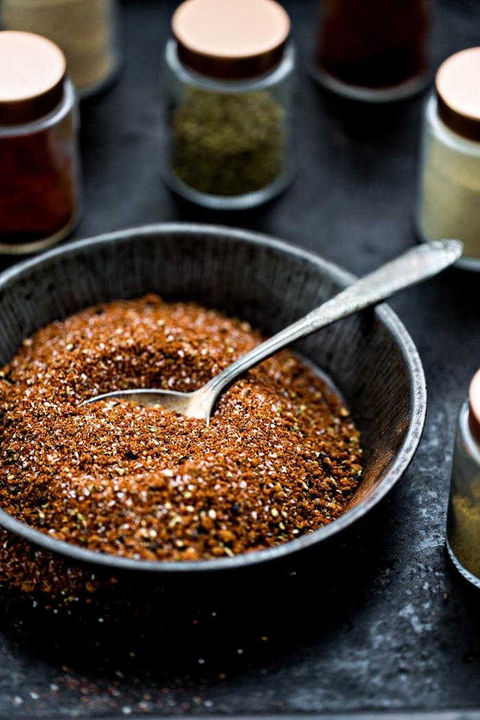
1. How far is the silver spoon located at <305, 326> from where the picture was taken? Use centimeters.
45.1 cm.
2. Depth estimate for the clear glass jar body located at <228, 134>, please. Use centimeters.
52.7 cm.
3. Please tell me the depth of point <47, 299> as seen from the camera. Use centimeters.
47.6 cm.
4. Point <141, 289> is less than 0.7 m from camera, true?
Yep.
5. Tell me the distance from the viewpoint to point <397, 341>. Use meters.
0.447 m.
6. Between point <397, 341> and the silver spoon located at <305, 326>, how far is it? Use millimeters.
29 mm.
